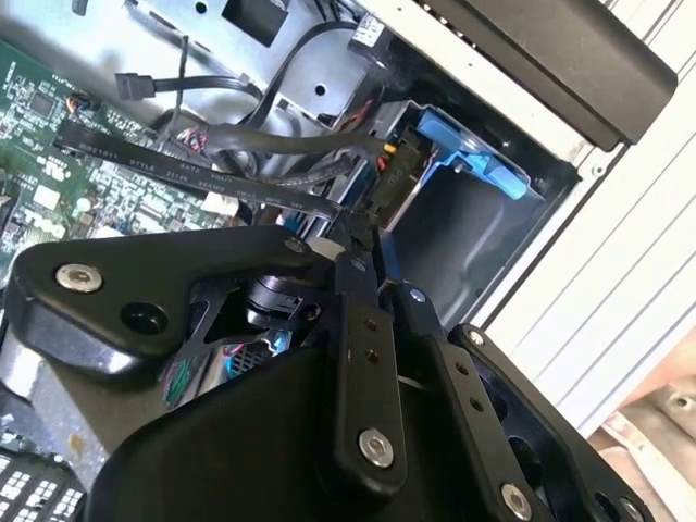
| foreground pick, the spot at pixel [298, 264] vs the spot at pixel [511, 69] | The spot at pixel [298, 264] |
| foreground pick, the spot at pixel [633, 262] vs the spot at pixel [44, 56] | The spot at pixel [44, 56] |
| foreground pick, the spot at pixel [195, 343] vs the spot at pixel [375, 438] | The spot at pixel [375, 438] |
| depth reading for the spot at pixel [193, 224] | 29.4 cm |
